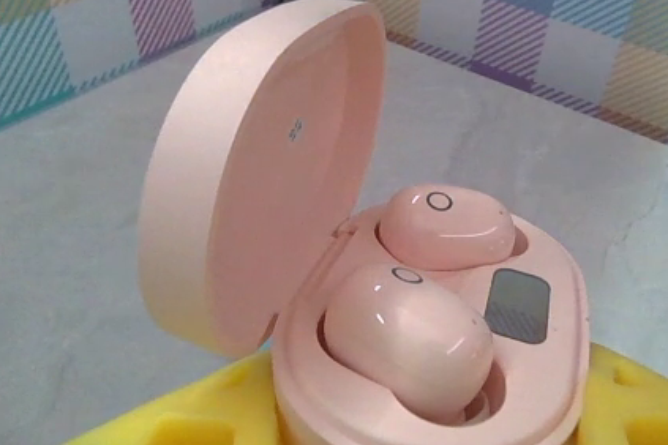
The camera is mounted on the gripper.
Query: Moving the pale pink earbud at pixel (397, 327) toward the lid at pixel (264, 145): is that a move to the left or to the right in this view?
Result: Left
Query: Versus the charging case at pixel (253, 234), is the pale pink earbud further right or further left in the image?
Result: Right
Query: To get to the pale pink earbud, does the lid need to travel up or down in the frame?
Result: Down
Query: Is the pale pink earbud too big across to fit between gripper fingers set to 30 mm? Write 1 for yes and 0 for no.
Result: 0
